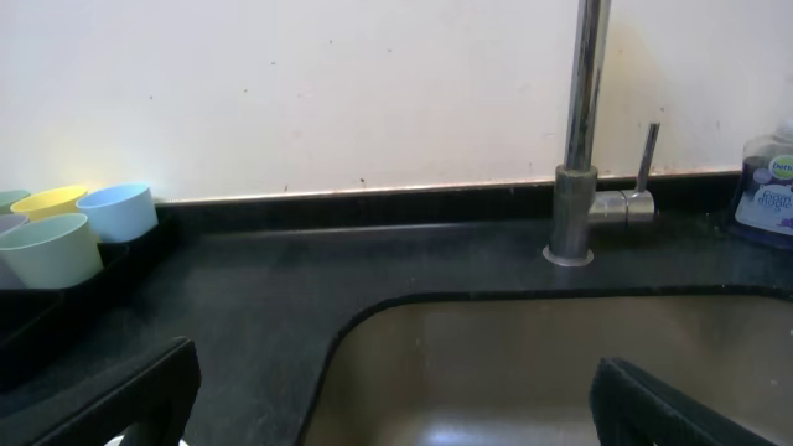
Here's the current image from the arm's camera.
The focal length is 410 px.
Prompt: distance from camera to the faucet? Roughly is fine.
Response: I'd estimate 0.37 m.

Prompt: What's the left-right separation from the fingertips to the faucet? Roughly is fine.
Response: Just about 0.17 m to the right.

